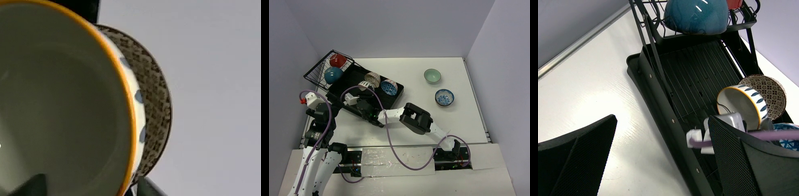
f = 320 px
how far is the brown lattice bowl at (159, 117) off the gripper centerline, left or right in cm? right: 4.3cm
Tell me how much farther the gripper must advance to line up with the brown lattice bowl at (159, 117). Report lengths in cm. 6.3cm
